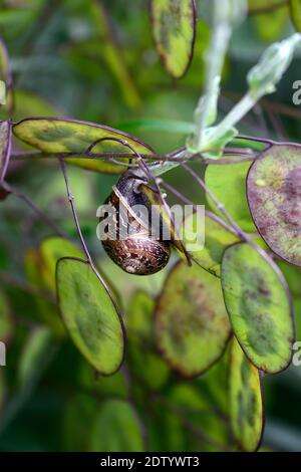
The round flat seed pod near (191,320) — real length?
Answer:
3.7 centimeters.
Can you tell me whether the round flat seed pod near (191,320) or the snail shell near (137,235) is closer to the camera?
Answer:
The snail shell.
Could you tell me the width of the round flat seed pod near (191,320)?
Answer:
2.5 centimeters.
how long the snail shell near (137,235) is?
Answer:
3.0 centimeters.
